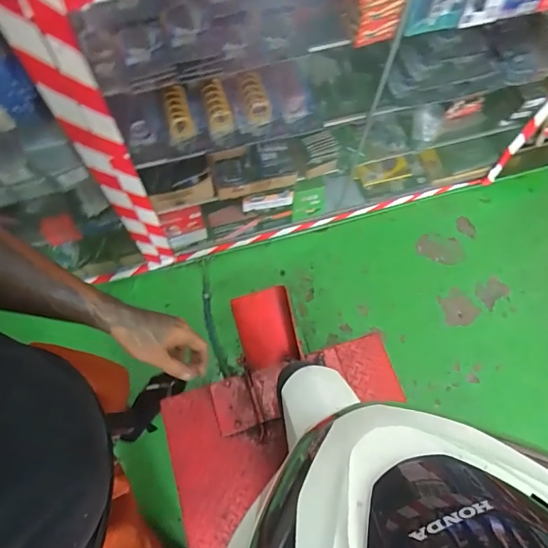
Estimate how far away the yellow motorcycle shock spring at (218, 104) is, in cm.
103.9
